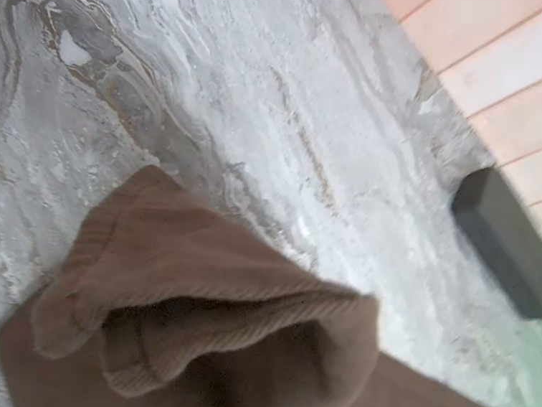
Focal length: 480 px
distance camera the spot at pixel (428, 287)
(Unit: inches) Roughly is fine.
18 in
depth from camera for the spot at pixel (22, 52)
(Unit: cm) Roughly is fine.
29 cm
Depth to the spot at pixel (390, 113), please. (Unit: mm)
501 mm
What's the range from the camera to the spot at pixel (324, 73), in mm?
455 mm
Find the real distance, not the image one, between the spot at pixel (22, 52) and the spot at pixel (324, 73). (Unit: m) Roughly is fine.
0.26 m
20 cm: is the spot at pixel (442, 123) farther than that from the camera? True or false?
true
